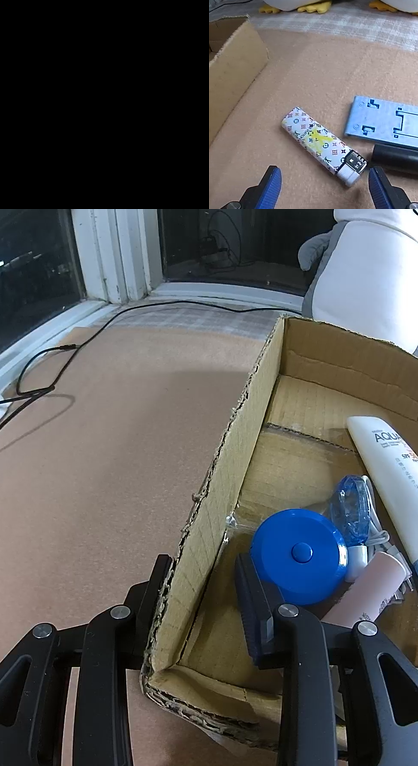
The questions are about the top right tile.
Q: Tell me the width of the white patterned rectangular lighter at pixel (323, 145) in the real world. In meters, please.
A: roughly 0.02 meters
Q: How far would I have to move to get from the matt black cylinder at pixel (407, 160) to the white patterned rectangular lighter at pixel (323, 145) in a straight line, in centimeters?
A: The distance is about 6 centimeters.
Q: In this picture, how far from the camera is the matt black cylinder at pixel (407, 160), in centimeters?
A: 12 centimeters.
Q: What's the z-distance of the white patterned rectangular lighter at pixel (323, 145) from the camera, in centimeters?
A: It's about 14 centimeters away.
